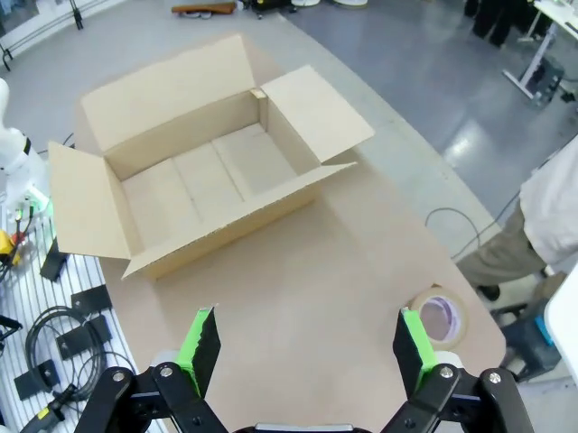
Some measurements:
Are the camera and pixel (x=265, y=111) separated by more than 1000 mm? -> No
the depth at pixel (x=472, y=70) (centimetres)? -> 238.9 cm
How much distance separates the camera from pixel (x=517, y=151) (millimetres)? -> 1952 mm
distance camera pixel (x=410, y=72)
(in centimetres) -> 227.3 cm
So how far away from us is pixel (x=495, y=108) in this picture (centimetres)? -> 215.2 cm
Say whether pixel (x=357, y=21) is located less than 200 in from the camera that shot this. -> Yes
